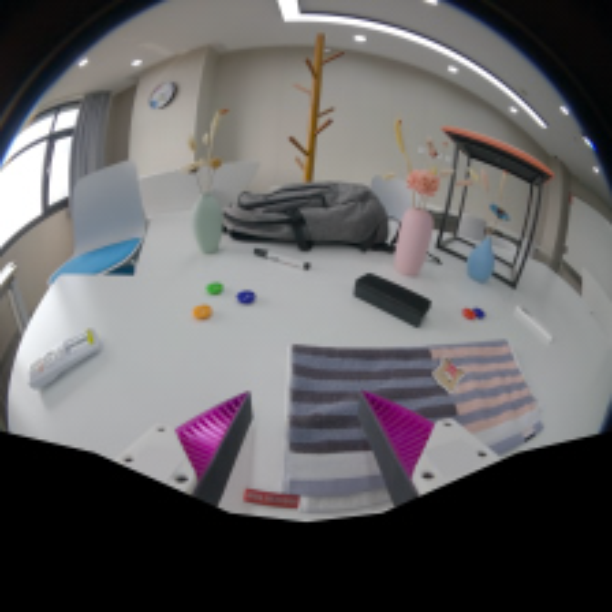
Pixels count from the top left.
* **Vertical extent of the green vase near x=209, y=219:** 13 cm
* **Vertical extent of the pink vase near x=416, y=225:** 14 cm
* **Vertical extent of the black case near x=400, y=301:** 3 cm
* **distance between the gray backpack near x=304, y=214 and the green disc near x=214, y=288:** 29 cm
